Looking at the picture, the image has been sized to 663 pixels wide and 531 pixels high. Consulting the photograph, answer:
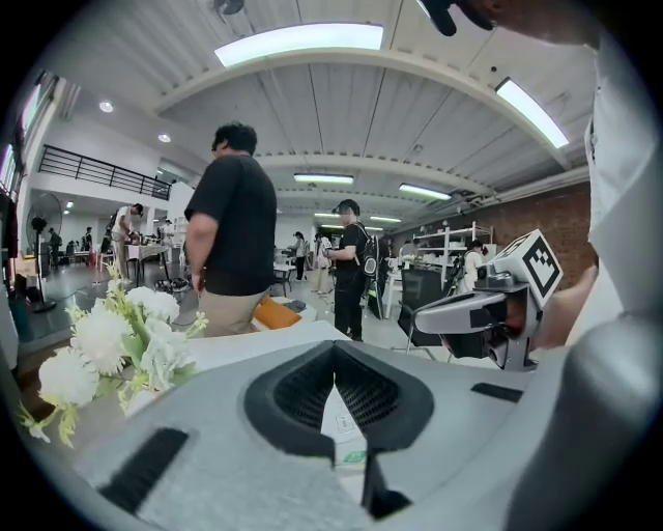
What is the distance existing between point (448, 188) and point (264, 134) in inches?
156.91

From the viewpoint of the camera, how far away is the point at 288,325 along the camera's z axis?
169.1cm

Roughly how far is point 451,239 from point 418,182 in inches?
76.72

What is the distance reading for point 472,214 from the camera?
3140mm

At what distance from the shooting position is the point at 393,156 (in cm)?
235.6

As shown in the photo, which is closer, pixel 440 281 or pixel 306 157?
pixel 440 281

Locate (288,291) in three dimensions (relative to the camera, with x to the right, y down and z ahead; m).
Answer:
(-1.046, 0.661, 3.702)

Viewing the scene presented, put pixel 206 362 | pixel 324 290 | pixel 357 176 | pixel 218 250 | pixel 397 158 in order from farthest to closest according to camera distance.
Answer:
pixel 324 290, pixel 357 176, pixel 397 158, pixel 218 250, pixel 206 362

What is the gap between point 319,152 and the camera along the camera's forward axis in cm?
251.4

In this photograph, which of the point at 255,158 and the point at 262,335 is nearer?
the point at 262,335

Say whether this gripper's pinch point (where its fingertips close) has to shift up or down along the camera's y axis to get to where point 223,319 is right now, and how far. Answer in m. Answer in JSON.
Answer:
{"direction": "down", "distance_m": 0.203}

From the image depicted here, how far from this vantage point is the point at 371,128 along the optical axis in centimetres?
175.7

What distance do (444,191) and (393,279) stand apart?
9.060 ft

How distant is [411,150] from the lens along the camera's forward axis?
2.103m

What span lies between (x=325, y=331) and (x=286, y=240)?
4.981 meters

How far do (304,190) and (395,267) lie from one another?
11.437ft

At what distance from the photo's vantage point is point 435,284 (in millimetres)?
1517

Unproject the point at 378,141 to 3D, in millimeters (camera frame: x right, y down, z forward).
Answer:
(740, -1939, 2032)

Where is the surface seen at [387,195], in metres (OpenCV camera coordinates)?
(1.672, -2.059, 4.275)

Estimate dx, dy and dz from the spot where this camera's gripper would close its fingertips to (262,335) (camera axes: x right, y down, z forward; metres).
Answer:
(-0.285, 0.231, 0.459)

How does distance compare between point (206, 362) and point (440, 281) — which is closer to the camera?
point (206, 362)

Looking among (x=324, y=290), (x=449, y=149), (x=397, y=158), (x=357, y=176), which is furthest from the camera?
(x=324, y=290)

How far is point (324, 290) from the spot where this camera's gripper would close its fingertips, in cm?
407.2

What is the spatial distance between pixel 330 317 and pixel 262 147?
3.278 meters

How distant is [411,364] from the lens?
67mm

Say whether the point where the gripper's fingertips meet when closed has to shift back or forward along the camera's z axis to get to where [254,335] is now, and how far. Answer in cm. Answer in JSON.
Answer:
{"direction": "forward", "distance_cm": 44.6}

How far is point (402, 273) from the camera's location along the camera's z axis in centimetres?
156.2
